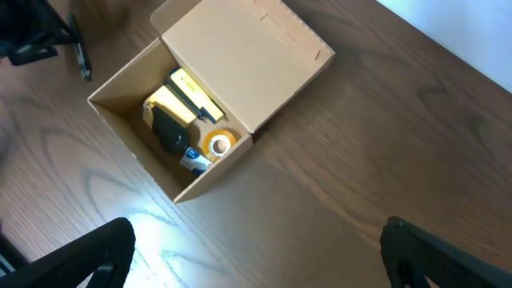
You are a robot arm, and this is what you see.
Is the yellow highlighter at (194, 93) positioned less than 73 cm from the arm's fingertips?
yes

